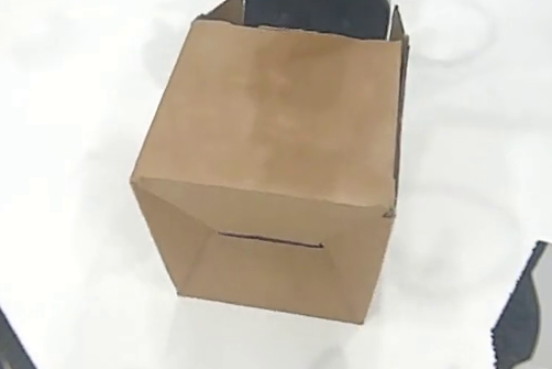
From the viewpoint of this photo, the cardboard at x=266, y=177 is 16.1 cm away.
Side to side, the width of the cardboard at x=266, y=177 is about 8.1 cm.
